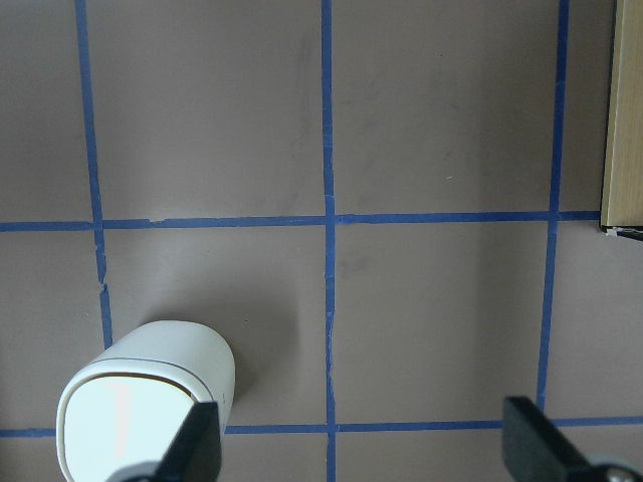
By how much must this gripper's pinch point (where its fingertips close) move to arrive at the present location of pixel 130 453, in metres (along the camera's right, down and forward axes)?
(-0.176, 0.120, 0.227)

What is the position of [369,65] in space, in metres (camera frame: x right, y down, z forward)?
(0.042, -0.172, 0.463)

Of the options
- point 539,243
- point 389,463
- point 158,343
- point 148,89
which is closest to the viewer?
point 158,343

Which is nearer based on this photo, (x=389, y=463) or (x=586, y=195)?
(x=586, y=195)

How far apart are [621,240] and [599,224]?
0.031 meters

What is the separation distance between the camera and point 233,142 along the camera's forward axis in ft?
1.556

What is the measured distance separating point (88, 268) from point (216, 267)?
136 millimetres

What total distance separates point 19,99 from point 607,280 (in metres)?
0.640

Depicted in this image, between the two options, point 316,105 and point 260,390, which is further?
point 260,390

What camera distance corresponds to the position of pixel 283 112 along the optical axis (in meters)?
0.470

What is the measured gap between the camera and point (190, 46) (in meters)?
0.458

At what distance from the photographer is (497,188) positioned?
0.484 meters

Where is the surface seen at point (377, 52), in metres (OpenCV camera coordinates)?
(0.049, -0.184, 0.461)

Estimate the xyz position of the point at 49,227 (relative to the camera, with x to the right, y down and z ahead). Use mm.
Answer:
(-292, -11, 486)

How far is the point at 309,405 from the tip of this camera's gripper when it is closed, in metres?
0.386

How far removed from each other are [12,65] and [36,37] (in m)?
0.037

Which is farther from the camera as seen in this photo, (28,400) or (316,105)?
(28,400)

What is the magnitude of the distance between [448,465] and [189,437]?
498 mm

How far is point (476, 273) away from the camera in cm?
49.9

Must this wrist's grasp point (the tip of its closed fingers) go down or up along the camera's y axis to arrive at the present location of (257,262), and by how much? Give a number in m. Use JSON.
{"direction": "up", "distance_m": 0.034}

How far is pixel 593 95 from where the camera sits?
46.9cm

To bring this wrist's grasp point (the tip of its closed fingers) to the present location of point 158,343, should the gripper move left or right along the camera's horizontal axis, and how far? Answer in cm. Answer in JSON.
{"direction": "left", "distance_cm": 16.4}

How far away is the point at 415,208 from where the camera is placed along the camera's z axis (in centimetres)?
48.7

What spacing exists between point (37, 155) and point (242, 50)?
23.5 cm

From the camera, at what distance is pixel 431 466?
0.537 meters

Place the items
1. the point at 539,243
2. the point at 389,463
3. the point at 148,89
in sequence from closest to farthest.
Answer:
the point at 148,89 → the point at 539,243 → the point at 389,463

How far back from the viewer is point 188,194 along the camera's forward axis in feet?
1.583
